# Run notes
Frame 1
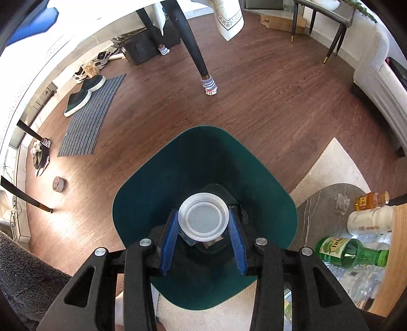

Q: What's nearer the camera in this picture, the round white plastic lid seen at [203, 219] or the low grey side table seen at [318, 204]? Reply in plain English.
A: Between the round white plastic lid seen at [203, 219] and the low grey side table seen at [318, 204], the one more in the foreground is the round white plastic lid.
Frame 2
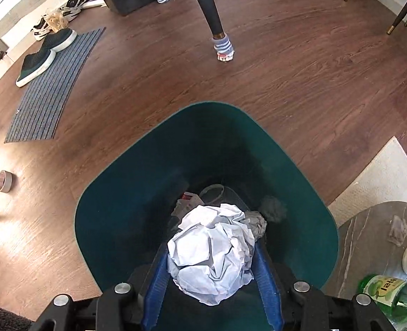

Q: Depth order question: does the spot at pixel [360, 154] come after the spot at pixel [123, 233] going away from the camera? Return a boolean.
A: True
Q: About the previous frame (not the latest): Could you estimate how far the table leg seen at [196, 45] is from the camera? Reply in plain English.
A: The camera's distance to the table leg seen at [196, 45] comes out to 0.386m.
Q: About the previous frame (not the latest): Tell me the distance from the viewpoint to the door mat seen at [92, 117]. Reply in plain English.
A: The door mat seen at [92, 117] has a depth from the camera of 0.680m.
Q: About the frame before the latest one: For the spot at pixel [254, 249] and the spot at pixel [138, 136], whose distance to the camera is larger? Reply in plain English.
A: Seen from the camera, of the spot at pixel [254, 249] and the spot at pixel [138, 136] the further one is the spot at pixel [138, 136].
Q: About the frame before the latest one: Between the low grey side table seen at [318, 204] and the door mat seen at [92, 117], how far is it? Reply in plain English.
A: The 3D distance between the door mat seen at [92, 117] and the low grey side table seen at [318, 204] comes to 1.060m.
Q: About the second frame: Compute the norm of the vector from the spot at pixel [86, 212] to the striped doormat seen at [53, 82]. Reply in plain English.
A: The straight-line distance between the spot at pixel [86, 212] and the striped doormat seen at [53, 82] is 0.798m.
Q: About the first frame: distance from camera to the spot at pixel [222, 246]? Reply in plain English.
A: Seen from the camera, the spot at pixel [222, 246] lies at a depth of 0.421m.
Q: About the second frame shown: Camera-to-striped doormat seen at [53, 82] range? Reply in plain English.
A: Seen from the camera, the striped doormat seen at [53, 82] lies at a depth of 0.691m.
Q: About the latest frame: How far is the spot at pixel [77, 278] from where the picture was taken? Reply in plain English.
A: The camera depth at the spot at pixel [77, 278] is 0.447m.
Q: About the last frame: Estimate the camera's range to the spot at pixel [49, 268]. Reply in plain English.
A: The camera's distance to the spot at pixel [49, 268] comes out to 0.464m.
